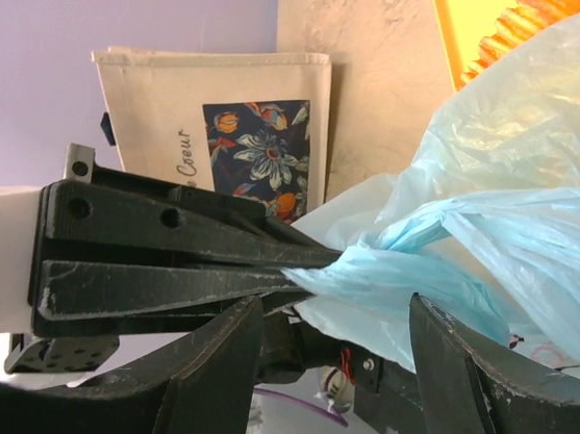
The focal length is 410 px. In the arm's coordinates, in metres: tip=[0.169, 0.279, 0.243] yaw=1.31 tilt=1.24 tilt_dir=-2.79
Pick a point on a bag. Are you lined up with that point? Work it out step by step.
Bag: at (233, 125)
Spot straight below the gripper: (393, 301)
Offset right in the image ≈ -0.358 m
Offset up in the image ≈ 0.180 m
Image right, in the arm's axes = (cos(yaw), sin(yaw)) = (cos(1.31), sin(1.31)) = (0.258, 0.966)
Image up, in the arm's axes = (-sin(yaw), cos(yaw)) = (-0.966, 0.258)
Move = offset right × image right + offset up × image up = -0.358 × (0.258, 0.966) + 0.180 × (-0.966, 0.258) = (-0.266, -0.299) m
Target = tip + move = (0.169, 0.279) + (-0.266, -0.299) = (-0.097, -0.020) m
Length of the move = √((-0.266)² + (-0.299)²) = 0.400 m
Lined up (within 0.02 m)? 0.400 ≥ 0.02, so no
